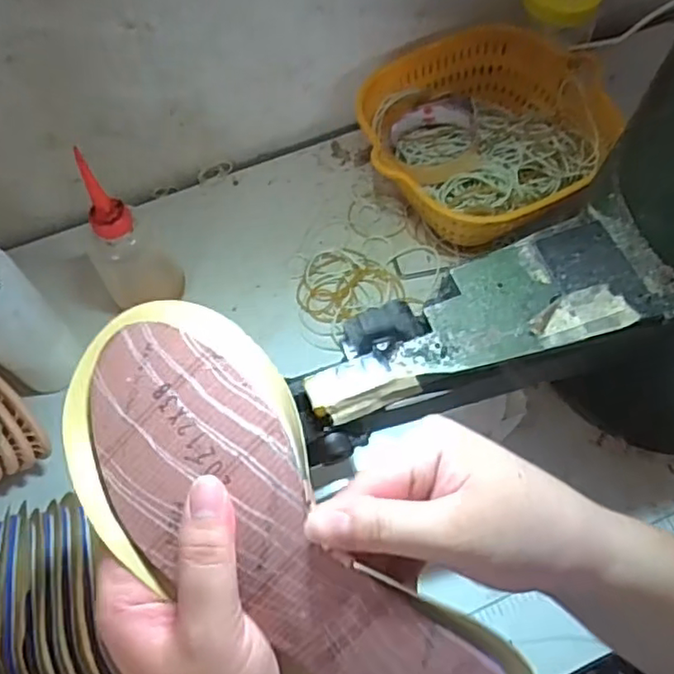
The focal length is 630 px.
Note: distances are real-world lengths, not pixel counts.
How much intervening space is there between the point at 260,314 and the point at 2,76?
26.3 centimetres

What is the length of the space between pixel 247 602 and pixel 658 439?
0.369 meters

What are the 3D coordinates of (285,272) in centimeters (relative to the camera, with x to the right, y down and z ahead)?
(-4.7, -5.9, 57.9)

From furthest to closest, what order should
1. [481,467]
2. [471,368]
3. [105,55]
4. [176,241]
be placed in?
[176,241], [105,55], [471,368], [481,467]

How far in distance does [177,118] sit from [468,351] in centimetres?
37.3

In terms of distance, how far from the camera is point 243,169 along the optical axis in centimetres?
63.8

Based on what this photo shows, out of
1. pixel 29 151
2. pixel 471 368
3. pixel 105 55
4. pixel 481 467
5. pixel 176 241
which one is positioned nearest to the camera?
pixel 481 467

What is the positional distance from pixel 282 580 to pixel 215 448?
0.061 meters

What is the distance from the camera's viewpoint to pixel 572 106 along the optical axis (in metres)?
0.580

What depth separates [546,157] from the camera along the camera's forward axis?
552mm

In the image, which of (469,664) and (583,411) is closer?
(469,664)

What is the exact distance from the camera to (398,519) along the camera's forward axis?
0.247 meters

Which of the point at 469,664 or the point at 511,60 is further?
the point at 511,60

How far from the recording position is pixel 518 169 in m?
0.534

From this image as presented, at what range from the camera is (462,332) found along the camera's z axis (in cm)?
34.7

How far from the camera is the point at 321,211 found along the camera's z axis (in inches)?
23.93

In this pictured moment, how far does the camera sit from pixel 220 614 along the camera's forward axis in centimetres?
23.5

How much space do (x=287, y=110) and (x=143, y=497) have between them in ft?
1.484

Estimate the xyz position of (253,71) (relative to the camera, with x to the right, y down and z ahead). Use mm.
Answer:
(-73, -234, 567)

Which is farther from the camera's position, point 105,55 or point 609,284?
point 105,55

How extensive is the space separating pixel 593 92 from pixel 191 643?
0.547 meters

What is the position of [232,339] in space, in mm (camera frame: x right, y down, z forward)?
(-46, 1, 278)

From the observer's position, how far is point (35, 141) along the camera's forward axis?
53.7 cm
